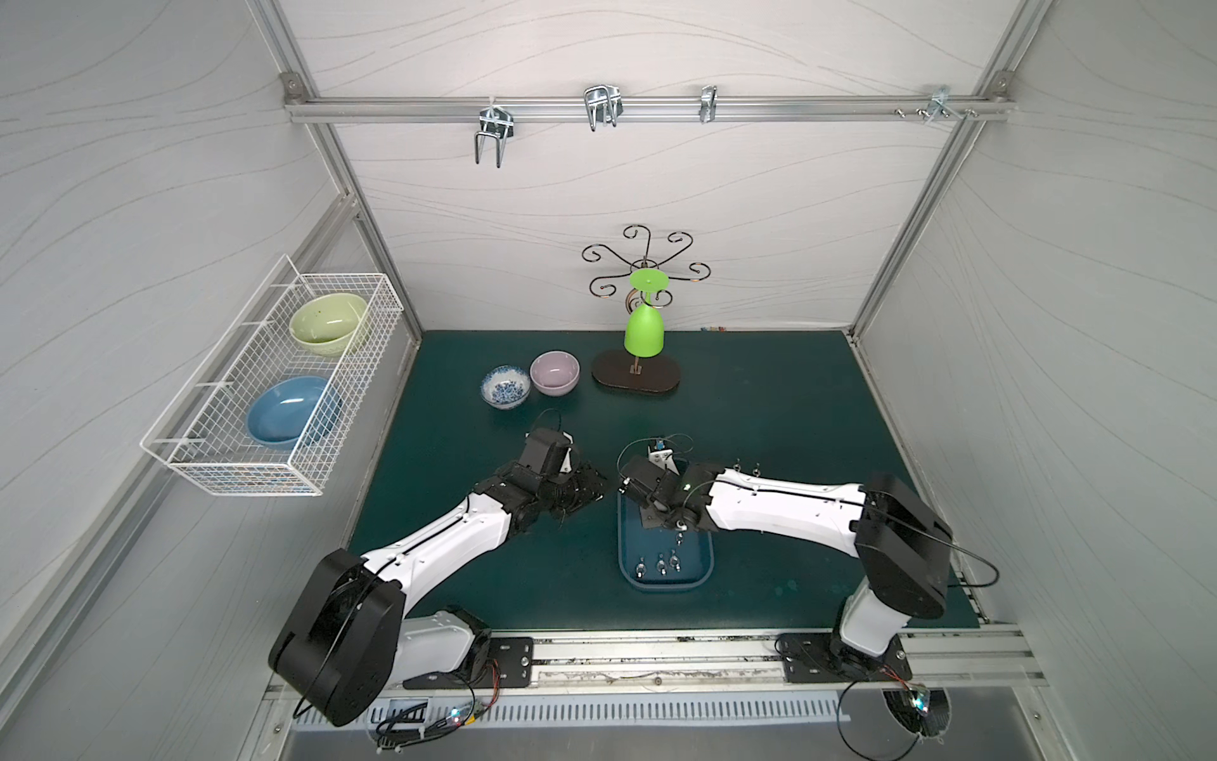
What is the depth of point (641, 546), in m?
0.866
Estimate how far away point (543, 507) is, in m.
0.672
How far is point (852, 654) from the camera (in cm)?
65.5
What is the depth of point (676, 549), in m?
0.860
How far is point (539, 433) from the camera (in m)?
0.694
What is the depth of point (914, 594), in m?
0.447
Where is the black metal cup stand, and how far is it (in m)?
(643, 366), 1.137 m
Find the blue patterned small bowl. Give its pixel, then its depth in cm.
(503, 388), 110.3 cm
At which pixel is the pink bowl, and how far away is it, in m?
(556, 373), 1.103 m
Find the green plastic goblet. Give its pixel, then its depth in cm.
(644, 324), 92.7 cm
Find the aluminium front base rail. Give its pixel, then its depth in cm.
(755, 657), 77.2 cm
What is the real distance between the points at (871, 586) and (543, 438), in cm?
45.1
